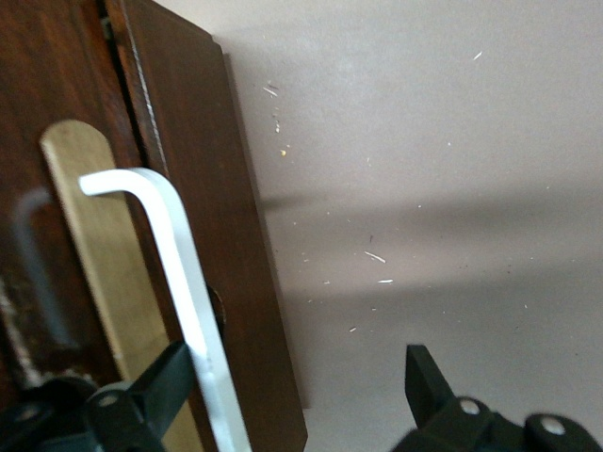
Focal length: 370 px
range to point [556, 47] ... 0.222 m
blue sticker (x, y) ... not in frame
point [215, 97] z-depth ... 0.238 m
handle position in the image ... [179, 272]
